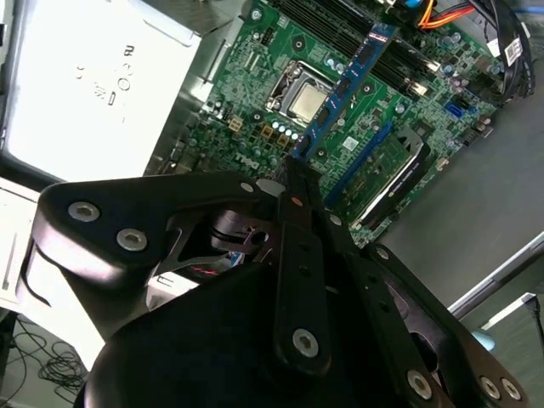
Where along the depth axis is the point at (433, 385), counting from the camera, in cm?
6.8 cm
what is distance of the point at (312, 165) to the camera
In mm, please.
353 mm
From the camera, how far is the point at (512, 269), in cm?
22.1 cm
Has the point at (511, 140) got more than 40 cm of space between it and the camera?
no
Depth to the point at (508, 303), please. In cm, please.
23.1 cm
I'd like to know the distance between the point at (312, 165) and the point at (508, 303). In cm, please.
20.4 cm
